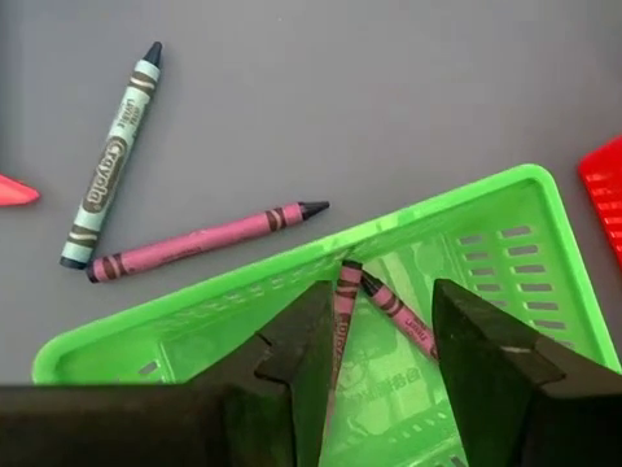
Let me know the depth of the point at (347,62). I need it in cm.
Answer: Around 17.8 cm.
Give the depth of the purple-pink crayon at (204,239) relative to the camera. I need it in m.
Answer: The depth is 0.160 m.
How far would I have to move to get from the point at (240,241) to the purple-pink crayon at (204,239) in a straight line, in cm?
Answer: About 1.4 cm, straight-line.
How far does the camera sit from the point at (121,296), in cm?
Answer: Approximately 16.2 cm.
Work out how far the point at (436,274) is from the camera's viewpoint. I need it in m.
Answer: 0.174 m from the camera.
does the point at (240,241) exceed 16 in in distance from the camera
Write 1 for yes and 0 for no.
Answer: 0
